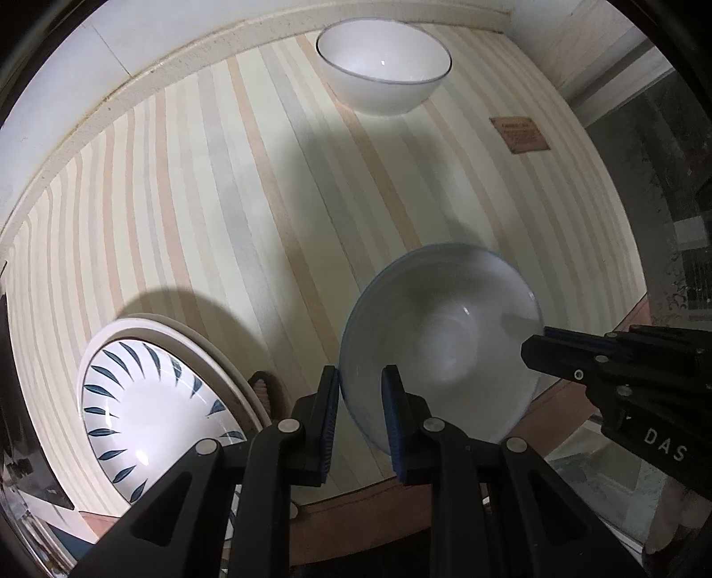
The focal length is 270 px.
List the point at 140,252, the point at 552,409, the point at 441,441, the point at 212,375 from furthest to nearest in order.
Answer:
1. the point at 552,409
2. the point at 140,252
3. the point at 212,375
4. the point at 441,441

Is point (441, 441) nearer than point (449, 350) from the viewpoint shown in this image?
Yes

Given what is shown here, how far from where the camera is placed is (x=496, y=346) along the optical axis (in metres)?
0.151

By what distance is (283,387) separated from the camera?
191 millimetres

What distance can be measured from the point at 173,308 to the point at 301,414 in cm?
16.6

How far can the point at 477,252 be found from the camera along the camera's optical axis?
0.133 m

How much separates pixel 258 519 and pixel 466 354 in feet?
0.498

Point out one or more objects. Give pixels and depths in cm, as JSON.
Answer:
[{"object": "striped mat", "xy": [222, 200], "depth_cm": 19.1}, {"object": "leaf-patterned plate", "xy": [151, 413], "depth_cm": 16.8}]

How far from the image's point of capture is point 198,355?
0.148 m

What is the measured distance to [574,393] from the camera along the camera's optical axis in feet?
0.694

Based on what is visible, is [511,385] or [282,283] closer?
[511,385]

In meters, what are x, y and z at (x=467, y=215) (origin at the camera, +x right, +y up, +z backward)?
(0.093, 0.072, -0.208)

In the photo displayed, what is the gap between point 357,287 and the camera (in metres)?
0.198

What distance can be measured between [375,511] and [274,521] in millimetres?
212

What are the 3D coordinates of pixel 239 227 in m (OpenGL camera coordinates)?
(-0.092, 0.057, -0.192)

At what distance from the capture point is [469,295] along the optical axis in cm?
15.4

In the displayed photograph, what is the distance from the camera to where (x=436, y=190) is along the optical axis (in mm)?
206

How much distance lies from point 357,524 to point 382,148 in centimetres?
33.9
